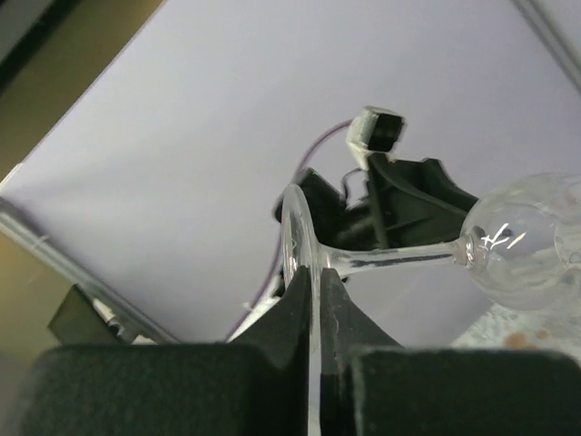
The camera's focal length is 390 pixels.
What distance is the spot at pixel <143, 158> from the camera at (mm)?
Approximately 824 millimetres.
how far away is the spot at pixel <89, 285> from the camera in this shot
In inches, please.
Approximately 33.4 inches.
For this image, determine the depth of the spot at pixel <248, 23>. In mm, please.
Approximately 766 millimetres.
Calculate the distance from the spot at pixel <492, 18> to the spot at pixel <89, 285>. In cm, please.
Approximately 99.2 centimetres.
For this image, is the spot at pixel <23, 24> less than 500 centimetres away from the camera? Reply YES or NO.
YES.
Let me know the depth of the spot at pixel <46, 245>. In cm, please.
Approximately 82.9 centimetres.
